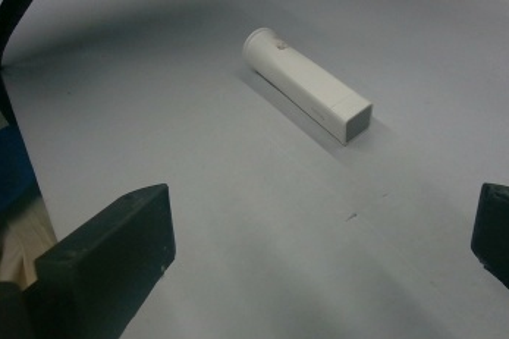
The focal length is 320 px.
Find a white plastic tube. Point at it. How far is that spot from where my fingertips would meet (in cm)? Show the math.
Where the fingertips would meet: at (319, 194), depth ≈ 11.2 cm
White plastic tube: at (335, 106), depth ≈ 15.8 cm
Ahead = object depth - fingertip depth = 15.8 - 11.2 = 4.6 cm
Right of the fingertips ≈ 1.1 cm
Down from the fingertips ≈ -4.1 cm
Straight-line distance = sqrt(ahead^2 + right^2 + down^2) = sqrt(4.6^2 + 1.1^2 + (-4.1)^2) = 6.3 cm
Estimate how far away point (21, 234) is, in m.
0.23
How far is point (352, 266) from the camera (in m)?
0.14
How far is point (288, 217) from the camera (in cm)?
15.1
